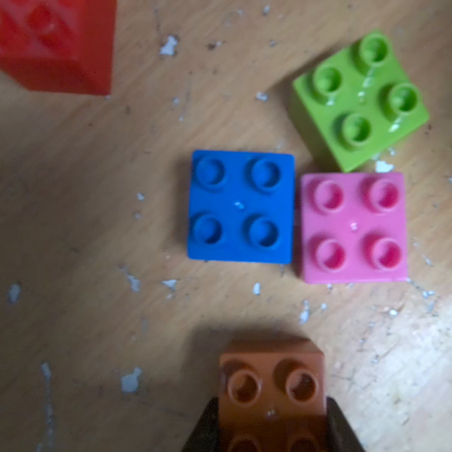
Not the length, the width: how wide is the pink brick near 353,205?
3.1 centimetres
